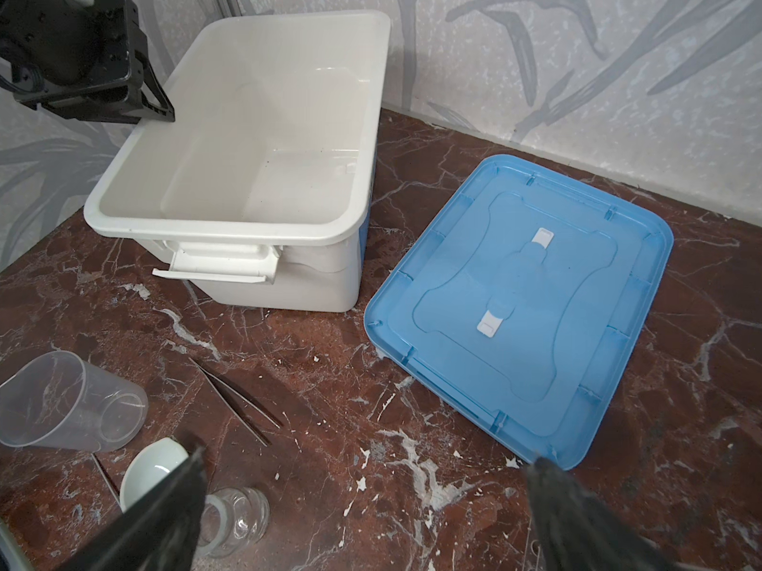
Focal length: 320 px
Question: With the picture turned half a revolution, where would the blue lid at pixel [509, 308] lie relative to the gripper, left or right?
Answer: left

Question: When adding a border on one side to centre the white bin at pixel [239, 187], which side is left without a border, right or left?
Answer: right

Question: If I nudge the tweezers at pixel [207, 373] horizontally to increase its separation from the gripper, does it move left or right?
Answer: left

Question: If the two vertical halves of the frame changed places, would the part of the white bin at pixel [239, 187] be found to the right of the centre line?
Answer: yes

